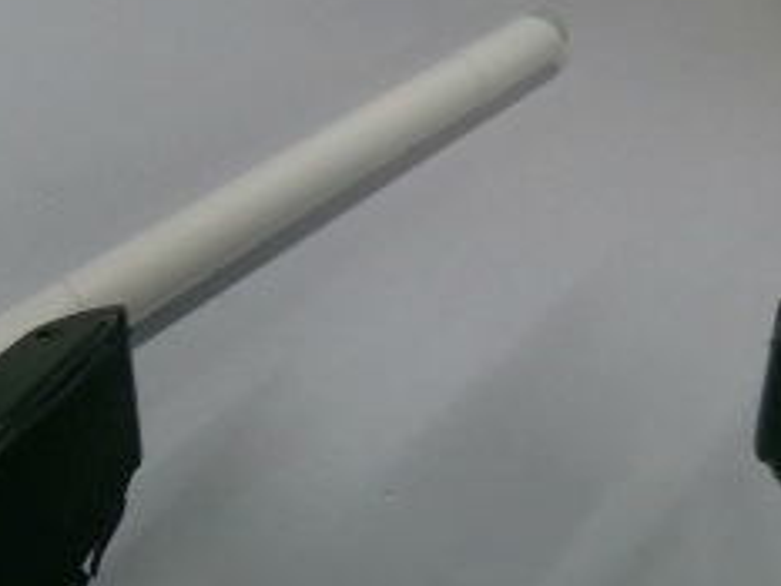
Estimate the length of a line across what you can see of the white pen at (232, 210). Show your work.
True size ≈ 1.2 cm
Endpoints: (220, 189), (254, 247)
Size in the image = √((254 - 220)² + (247 - 189)²) = 67 px
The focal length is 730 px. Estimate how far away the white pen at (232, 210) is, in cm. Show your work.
Distance from the camera = focal length · true size / size in the image = 730 · 1.2 / 67 = 13.1 cm
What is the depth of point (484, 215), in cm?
14.7
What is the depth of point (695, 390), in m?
0.130
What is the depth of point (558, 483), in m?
0.120
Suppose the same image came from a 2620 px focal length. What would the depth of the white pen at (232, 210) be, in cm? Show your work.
Distance from the camera = focal length · true size / size in the image = 2620 · 1.2 / 67 = 46.9 cm
